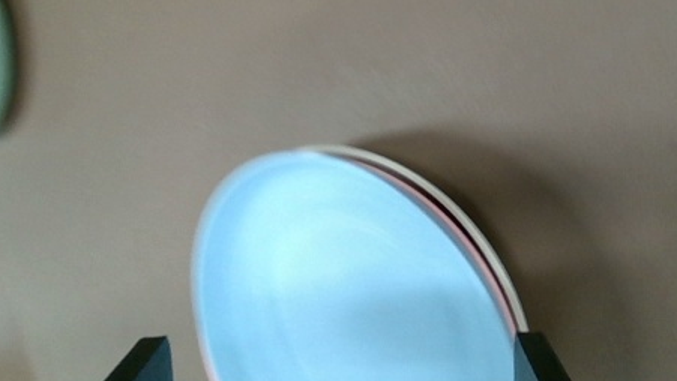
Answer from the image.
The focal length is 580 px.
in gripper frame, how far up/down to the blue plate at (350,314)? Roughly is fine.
Go 5 centimetres down.
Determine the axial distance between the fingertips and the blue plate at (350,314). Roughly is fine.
That'd be 12 centimetres.
